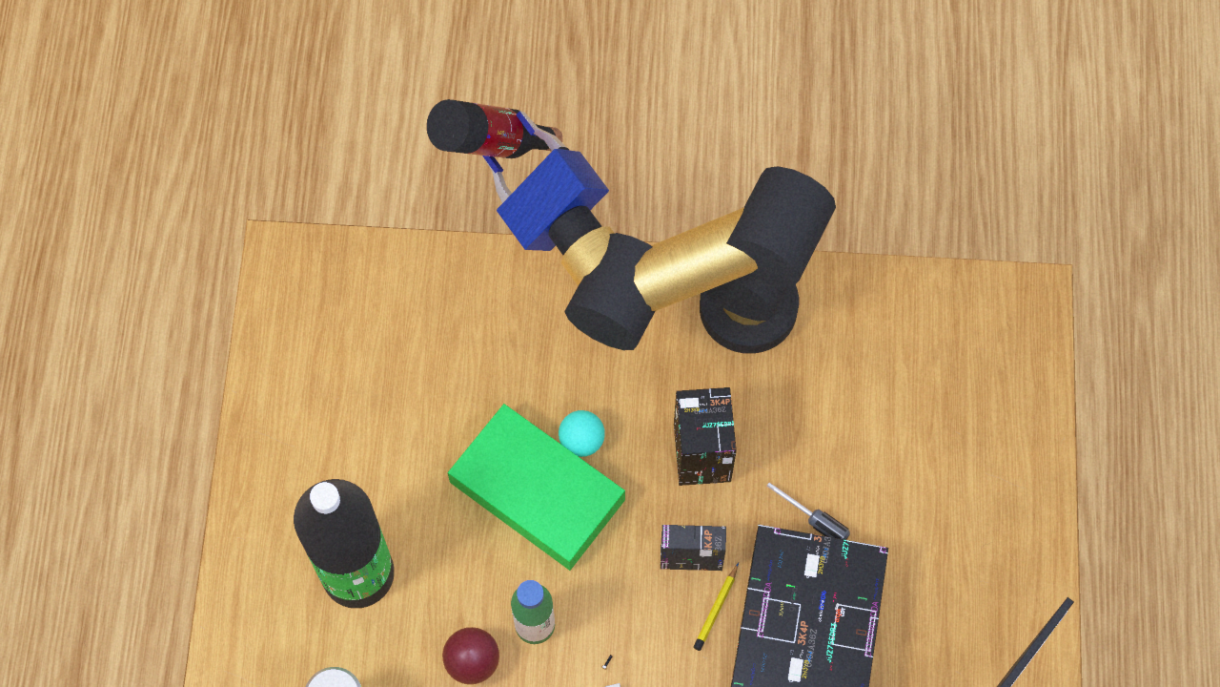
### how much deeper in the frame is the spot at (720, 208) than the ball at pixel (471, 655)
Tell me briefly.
Roughly 1.01 metres farther from the camera.

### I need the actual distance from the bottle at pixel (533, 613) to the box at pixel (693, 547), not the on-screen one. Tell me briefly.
Roughly 0.21 metres in a straight line.

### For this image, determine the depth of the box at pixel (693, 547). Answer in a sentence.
The camera is 2.42 metres from the box at pixel (693, 547).

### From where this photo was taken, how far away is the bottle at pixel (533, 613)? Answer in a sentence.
The bottle at pixel (533, 613) sits about 2.36 metres away.

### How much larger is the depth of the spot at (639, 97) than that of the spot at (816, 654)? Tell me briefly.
Around 1.08 metres deeper.

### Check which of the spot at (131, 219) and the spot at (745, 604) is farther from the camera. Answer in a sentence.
It would be the spot at (131, 219).

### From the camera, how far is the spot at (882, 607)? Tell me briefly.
Looks like 2.49 metres.

